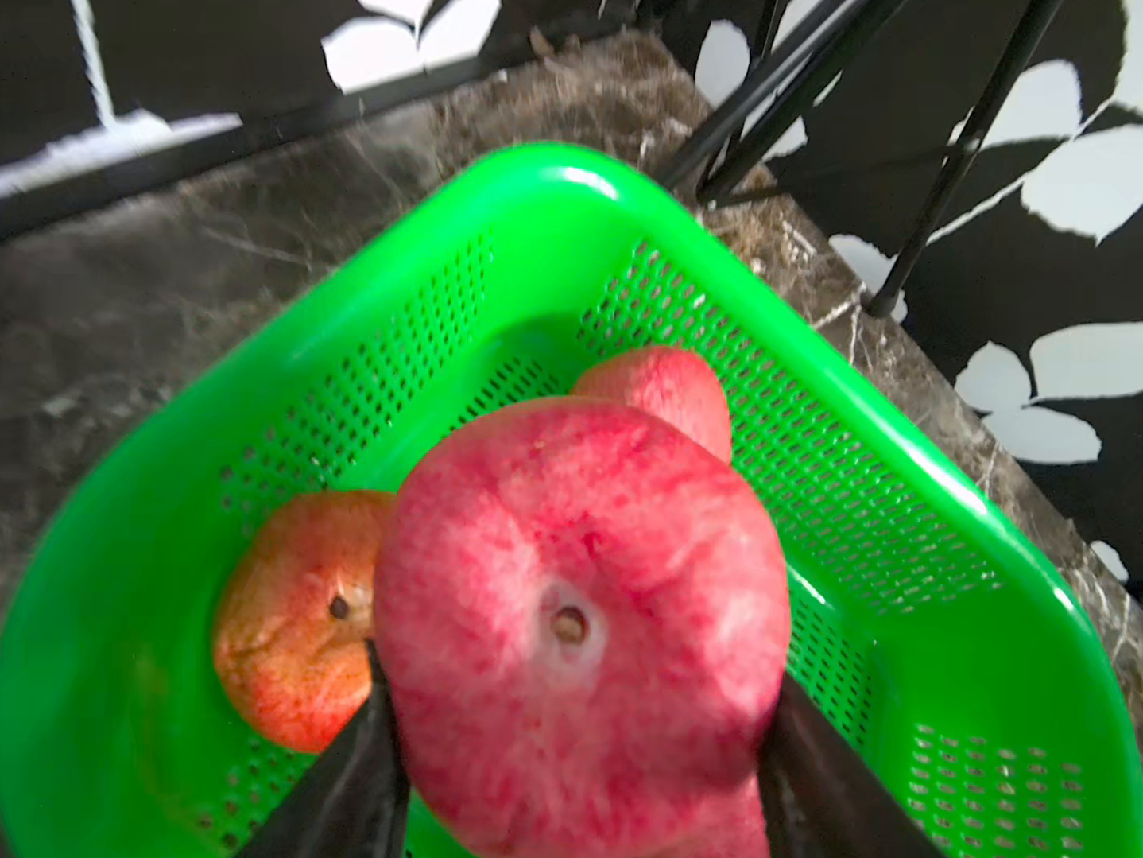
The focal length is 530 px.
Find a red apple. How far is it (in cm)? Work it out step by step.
Pixel: (584, 587)
Endpoints: (379, 650), (789, 613)
Size in the image = √((789 − 379)² + (650 − 613)²) = 412 px
Real size ≈ 6.2 cm
Depth = focal length × real size ÷ size in the image = 530 × 6.2 ÷ 412 = 8.0 cm
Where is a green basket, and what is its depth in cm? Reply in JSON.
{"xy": [548, 265], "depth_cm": 26.0}
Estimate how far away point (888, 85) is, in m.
0.460
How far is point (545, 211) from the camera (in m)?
0.233
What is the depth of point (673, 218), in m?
0.244
